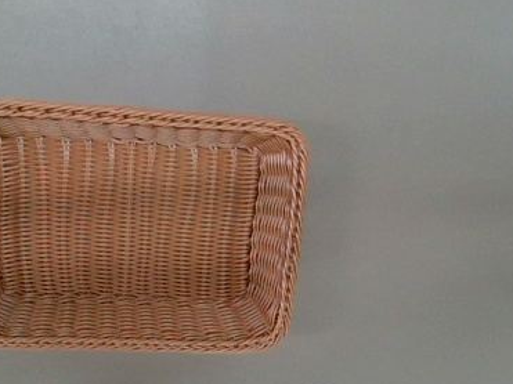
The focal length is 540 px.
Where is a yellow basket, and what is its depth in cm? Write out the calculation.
Location: (107, 228)
Edges: (117, 348), (125, 108)
Size in the image = √((125 − 117)² + (348 − 108)²) = 240 px
Real size ≈ 24.0 cm
Depth = focal length × real size ÷ size in the image = 540 × 24.0 ÷ 240 = 54.0 cm
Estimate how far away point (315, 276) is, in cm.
61.5
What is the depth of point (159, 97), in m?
0.552
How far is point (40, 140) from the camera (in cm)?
54.4
